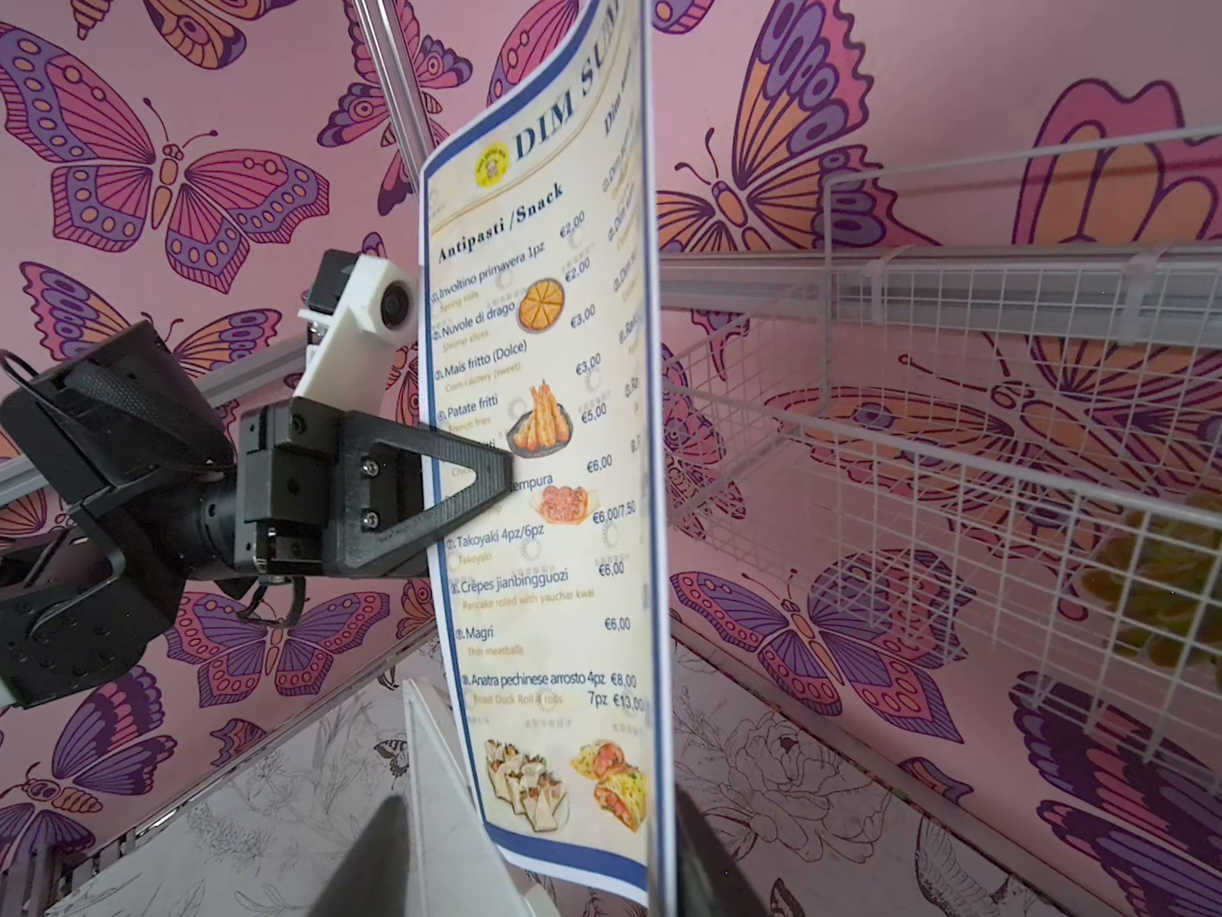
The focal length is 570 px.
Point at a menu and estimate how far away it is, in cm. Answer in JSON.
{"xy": [538, 193], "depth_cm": 23.6}
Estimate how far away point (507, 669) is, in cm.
21.6
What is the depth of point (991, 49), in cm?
26.2
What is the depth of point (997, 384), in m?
0.32
